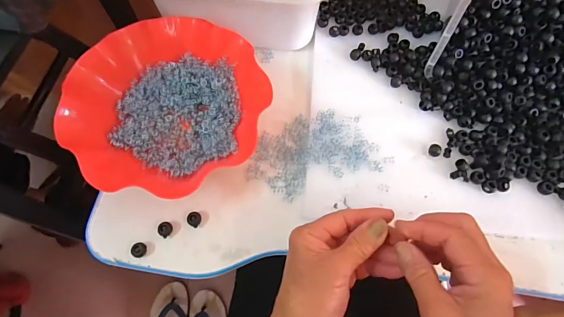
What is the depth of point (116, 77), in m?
0.390
